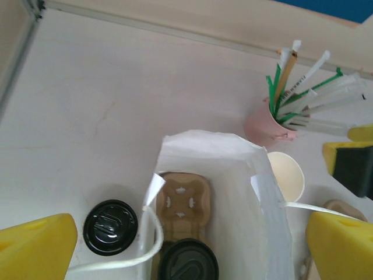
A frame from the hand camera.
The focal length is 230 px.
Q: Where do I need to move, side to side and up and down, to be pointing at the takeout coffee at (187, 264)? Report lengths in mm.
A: 1 left, 224 down
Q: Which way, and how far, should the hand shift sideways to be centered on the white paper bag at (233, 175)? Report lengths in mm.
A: 65 right
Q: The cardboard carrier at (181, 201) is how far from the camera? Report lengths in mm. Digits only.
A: 466
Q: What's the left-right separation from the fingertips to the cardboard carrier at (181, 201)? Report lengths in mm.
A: 15 left
